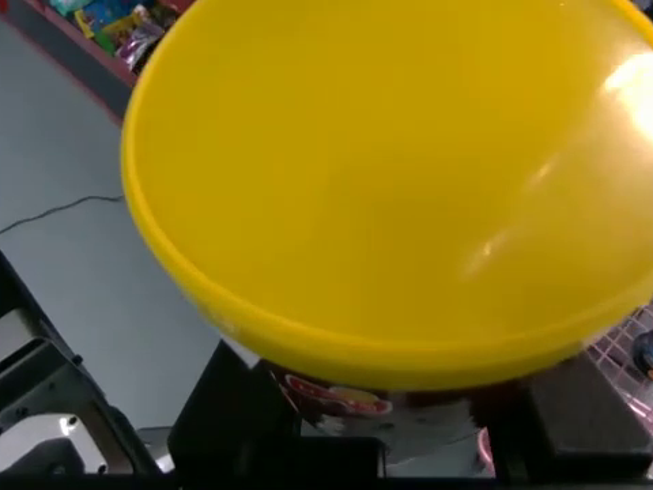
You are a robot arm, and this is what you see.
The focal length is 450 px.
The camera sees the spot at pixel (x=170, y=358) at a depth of 4.3 ft.
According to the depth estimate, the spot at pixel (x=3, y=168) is 5.7 ft from the camera.
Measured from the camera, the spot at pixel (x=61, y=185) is 5.4 ft away.
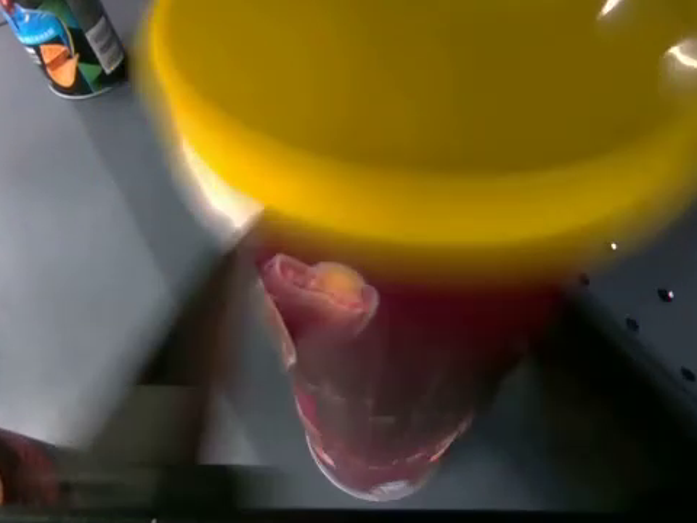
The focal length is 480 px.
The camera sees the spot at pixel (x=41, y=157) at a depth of 1.1 ft.
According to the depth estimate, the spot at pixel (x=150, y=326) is 0.8 ft from the camera.
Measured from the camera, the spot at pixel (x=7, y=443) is 0.6 ft away.
